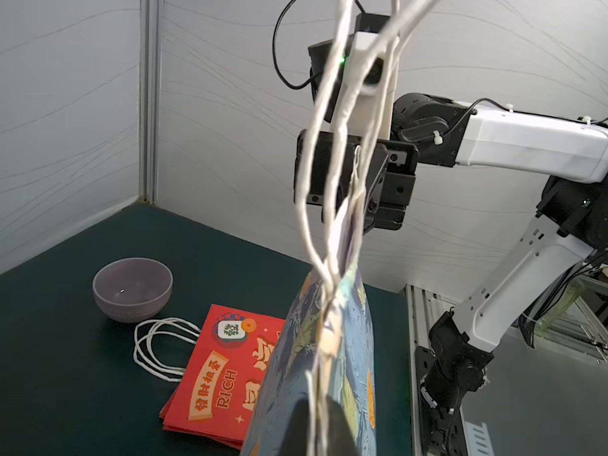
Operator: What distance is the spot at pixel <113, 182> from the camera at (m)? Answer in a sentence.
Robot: The spot at pixel <113, 182> lies at roughly 0.801 m from the camera.
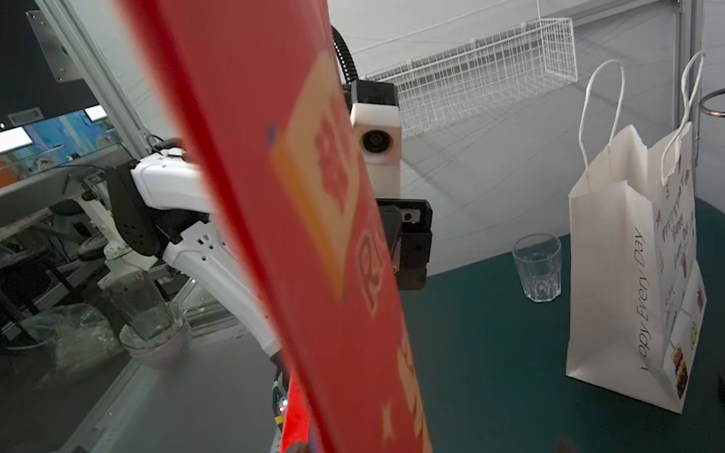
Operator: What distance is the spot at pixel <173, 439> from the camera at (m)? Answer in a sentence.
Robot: The spot at pixel <173, 439> lies at roughly 0.710 m from the camera.
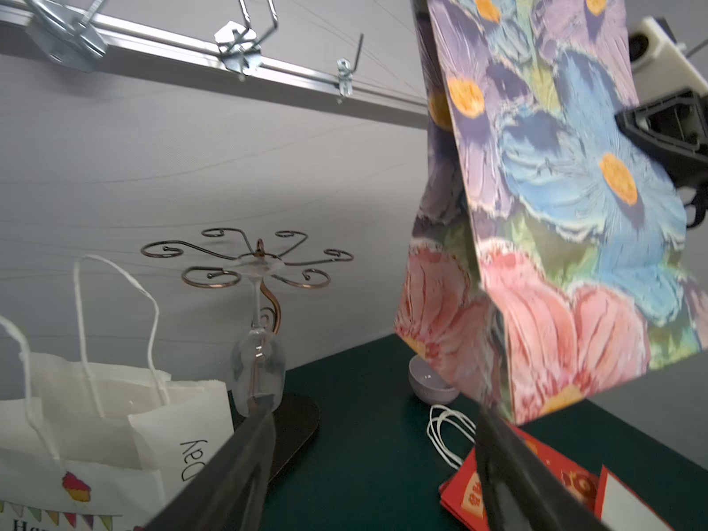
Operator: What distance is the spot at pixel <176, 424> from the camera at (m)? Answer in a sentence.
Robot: The spot at pixel <176, 424> lies at roughly 0.260 m from the camera.
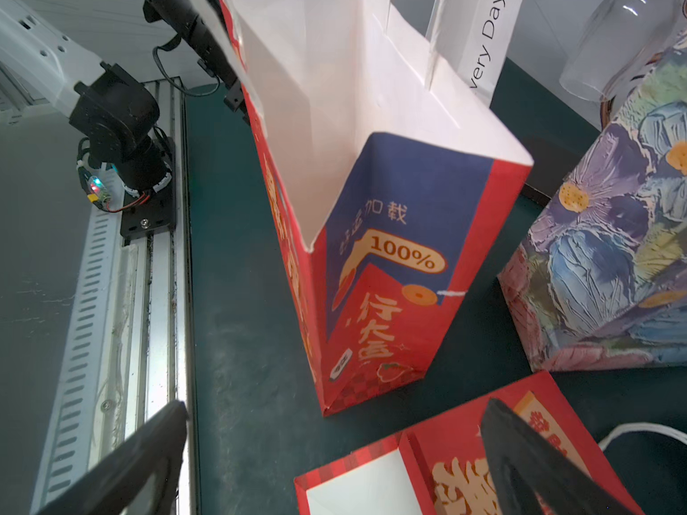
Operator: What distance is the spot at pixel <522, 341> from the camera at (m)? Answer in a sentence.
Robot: The spot at pixel <522, 341> lies at roughly 0.347 m from the camera.
